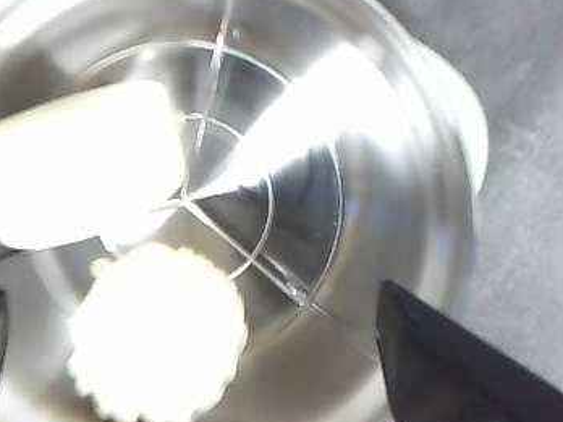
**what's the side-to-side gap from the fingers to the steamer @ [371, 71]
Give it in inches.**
1.8 inches to the right

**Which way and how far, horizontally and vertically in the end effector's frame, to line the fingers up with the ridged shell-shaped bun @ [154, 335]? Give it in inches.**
0.5 inches to the left, 2.5 inches down

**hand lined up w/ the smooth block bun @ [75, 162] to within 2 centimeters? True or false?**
false

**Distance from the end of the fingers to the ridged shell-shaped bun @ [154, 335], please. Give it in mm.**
around 100 millimeters

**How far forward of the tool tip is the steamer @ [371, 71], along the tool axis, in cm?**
around 7.7 centimeters

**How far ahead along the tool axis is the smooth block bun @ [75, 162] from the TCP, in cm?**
around 7.7 centimeters

